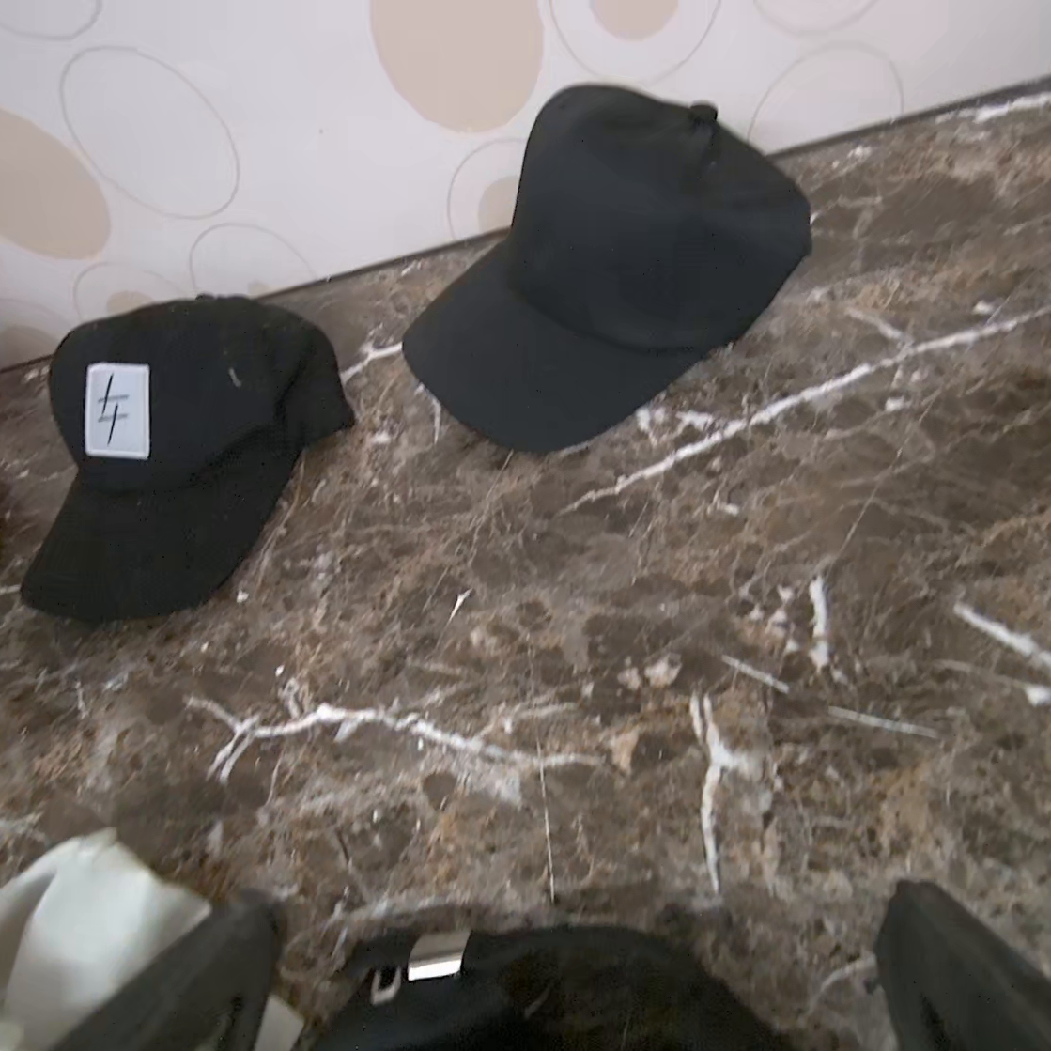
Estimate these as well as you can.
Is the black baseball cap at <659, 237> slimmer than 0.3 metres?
Yep.
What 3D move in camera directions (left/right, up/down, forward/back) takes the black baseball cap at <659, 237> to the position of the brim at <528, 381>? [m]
0.068 metres left, 0.054 metres down, 0.043 metres forward.
